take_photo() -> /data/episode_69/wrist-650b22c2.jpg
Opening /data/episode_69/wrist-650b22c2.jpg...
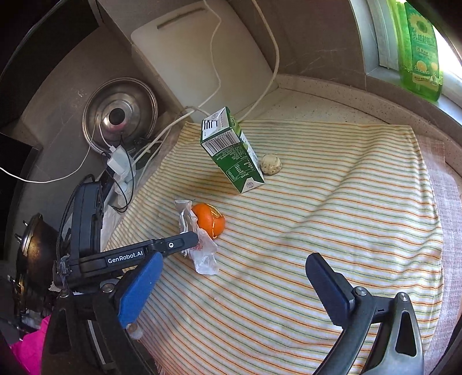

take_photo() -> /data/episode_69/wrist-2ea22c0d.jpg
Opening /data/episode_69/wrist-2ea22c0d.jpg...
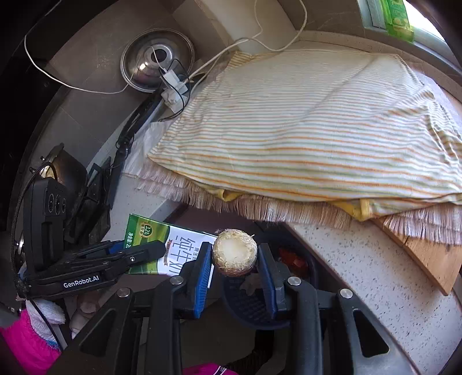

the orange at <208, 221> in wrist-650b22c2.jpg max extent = 5.1 centimeters
